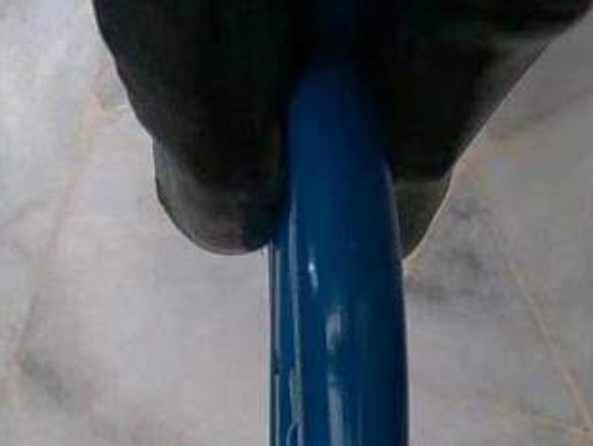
### Tell me the distance from the viewpoint to pixel (81, 52). A rough figure will do.
approx. 654 millimetres

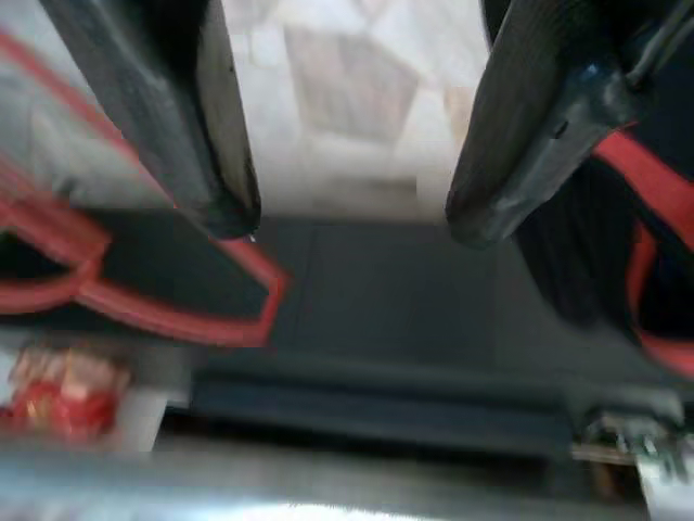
### Tell me the distance from the viewpoint to pixel (464, 156). A rough figure will do.
approx. 100 millimetres

